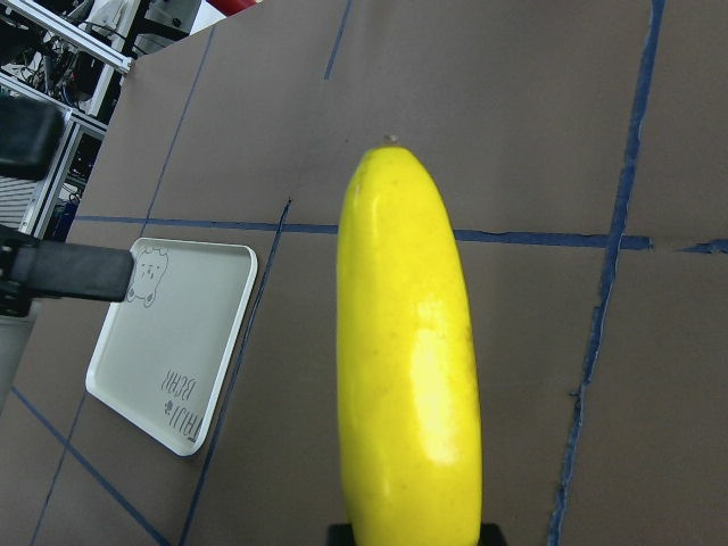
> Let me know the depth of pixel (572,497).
345 mm
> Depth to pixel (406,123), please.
561 mm
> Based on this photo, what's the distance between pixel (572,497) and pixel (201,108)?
843 mm
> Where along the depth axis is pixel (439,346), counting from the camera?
140 mm
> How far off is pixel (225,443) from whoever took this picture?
600 mm
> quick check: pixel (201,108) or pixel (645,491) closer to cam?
pixel (645,491)
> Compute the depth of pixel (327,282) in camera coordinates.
570 mm
